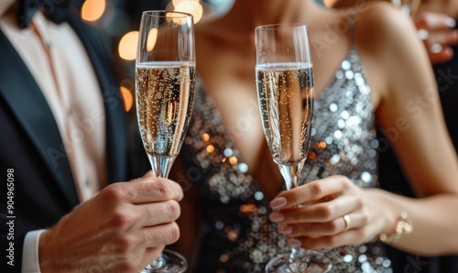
How long is the sparkling champagne at (286, 109)? (in cm)
I'd say 9.0 centimeters.
How far should the jaws open to grab the sparkling champagne at (286, 109)? (in cm)
I'd say 4.6 centimeters.
Out of the sparkling champagne at (286, 109) and the gold bracelet, which one is the farther away?
The gold bracelet is further.
